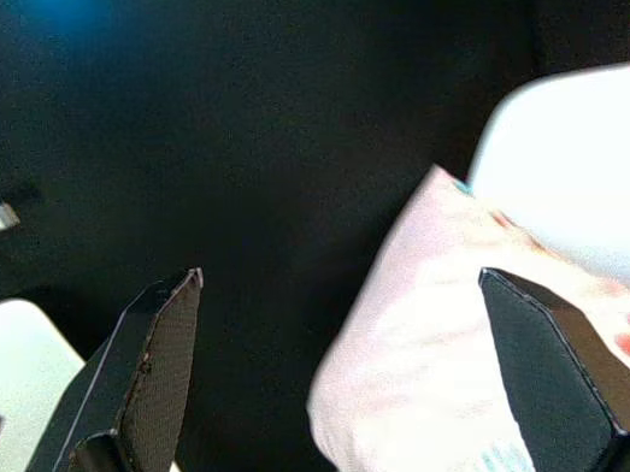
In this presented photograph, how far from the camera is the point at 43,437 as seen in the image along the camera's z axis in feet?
0.22

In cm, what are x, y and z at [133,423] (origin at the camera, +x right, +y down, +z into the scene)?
(-2.7, 2.8, 7.2)

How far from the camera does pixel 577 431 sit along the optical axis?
3.09 inches

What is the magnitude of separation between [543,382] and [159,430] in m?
0.07

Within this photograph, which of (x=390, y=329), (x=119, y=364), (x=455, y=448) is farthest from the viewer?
(x=390, y=329)

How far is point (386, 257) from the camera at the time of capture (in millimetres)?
603

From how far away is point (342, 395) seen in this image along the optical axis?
54.2 cm

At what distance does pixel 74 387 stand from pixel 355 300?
24.73 inches

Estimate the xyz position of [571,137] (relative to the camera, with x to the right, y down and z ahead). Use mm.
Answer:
(268, -103, 515)

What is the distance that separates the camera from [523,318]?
0.316ft

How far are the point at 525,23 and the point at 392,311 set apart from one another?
394 millimetres

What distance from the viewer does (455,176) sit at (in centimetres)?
65.5

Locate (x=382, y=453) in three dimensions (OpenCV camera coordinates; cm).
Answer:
(6.3, 20.4, 46.8)

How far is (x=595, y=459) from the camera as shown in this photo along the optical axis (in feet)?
0.24

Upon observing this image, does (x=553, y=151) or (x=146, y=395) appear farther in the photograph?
(x=553, y=151)

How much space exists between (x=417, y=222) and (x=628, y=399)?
52.4 cm

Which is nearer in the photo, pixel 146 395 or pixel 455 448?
pixel 146 395

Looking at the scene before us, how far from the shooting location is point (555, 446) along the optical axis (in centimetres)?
8.5

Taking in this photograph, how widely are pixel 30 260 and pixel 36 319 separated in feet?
0.24

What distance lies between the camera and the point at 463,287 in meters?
0.49

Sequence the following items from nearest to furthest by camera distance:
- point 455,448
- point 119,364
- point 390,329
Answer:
point 119,364 → point 455,448 → point 390,329

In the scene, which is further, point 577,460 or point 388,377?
point 388,377

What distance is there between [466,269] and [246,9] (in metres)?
0.36
